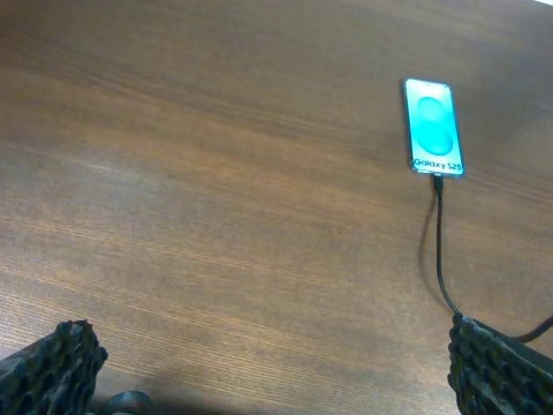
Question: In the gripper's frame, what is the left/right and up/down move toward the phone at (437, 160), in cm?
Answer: Right: 20.2 centimeters, then down: 8.3 centimeters.

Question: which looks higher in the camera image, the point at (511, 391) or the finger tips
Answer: The finger tips.

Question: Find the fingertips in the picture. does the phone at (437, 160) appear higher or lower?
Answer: Higher.

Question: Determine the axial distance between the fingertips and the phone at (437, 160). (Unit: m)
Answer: 0.384 meters.

